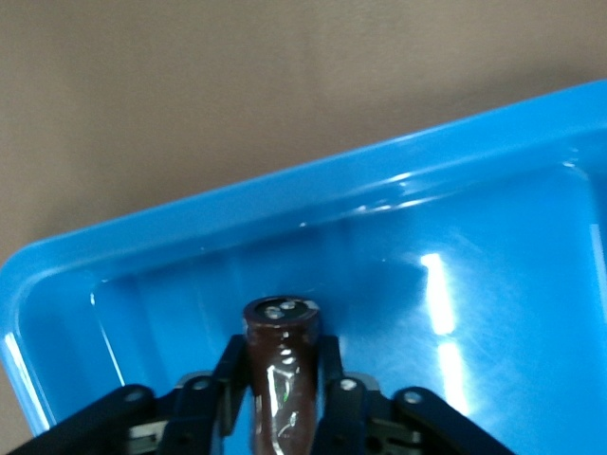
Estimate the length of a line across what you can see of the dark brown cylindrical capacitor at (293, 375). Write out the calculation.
Actual size: about 2.4 cm
Opposite edges: (252, 375), (316, 375)
Apparent size = 316 - 252 = 64 px
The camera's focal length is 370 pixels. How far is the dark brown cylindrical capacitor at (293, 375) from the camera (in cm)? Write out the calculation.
Depth = focal length * actual size / apparent size = 370 * 2.4 / 64 = 13.9 cm
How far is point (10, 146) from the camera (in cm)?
16.1
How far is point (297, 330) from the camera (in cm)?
13.1
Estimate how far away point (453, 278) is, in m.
0.143
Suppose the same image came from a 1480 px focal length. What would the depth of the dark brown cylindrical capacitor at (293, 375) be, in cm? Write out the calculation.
Depth = focal length * actual size / apparent size = 1480 * 2.4 / 64 = 55.5 cm
